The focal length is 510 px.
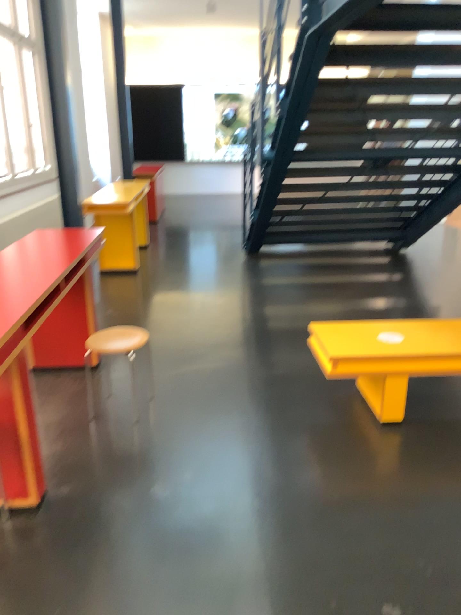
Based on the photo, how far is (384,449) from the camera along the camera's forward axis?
265cm

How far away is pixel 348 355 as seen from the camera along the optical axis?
107 inches

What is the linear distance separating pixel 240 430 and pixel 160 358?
1135 mm

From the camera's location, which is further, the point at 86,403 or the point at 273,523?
the point at 86,403

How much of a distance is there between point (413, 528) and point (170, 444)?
125 cm

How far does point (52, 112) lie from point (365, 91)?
2565 mm

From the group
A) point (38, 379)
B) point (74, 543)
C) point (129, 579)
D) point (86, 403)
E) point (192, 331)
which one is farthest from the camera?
point (192, 331)

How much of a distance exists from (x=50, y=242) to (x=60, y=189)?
1396 millimetres

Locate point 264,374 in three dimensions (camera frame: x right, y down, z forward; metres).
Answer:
(0.24, 0.51, 3.51)

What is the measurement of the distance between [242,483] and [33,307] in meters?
1.25

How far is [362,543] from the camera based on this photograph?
2.05 meters

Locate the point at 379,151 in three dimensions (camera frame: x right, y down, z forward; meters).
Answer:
(1.38, -1.38, 4.68)

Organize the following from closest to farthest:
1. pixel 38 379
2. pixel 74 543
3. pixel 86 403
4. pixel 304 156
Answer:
pixel 74 543 < pixel 86 403 < pixel 38 379 < pixel 304 156

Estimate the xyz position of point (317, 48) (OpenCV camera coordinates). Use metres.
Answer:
(0.52, -1.51, 3.04)

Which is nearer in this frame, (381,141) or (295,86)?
(295,86)

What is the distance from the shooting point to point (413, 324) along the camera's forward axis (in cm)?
315

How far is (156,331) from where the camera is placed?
4266 mm

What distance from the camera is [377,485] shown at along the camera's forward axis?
93.4 inches

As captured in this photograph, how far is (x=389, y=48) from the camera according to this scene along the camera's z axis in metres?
3.36

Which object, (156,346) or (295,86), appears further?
(156,346)

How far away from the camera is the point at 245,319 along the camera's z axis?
4523mm

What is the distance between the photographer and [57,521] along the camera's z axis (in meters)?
2.16

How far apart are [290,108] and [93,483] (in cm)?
280
